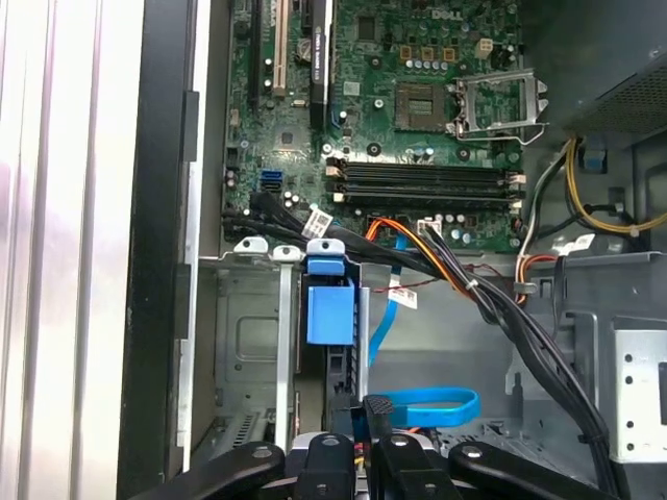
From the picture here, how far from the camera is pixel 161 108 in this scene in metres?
0.173

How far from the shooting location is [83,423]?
1.080ft

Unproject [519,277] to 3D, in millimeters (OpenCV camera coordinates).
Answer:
(147, 17, 323)

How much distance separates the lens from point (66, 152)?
345mm

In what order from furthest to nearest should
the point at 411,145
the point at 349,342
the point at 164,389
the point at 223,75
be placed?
the point at 411,145, the point at 223,75, the point at 349,342, the point at 164,389

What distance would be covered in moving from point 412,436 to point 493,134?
29.4cm

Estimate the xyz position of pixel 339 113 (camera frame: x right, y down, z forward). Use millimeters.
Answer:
(6, -118, 340)

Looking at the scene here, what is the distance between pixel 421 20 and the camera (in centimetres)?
35.0

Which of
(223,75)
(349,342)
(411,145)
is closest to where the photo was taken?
(349,342)

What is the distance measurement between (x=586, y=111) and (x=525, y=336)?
0.553ft

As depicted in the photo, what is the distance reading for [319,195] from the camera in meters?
0.334

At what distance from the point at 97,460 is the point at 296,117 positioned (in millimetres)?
321

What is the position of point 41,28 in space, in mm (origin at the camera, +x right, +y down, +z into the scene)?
(-250, -196, 352)

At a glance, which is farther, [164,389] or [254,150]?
[254,150]

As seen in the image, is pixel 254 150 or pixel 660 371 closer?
pixel 660 371

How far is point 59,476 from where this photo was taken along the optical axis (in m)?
0.325

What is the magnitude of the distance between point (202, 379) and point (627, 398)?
24.5 centimetres

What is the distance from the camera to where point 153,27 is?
6.88 inches

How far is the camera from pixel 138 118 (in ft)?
0.565

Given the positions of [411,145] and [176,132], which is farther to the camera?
[411,145]

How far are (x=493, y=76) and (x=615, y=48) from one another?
0.098m

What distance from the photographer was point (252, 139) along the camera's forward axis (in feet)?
1.095

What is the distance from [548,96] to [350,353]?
26.6 cm
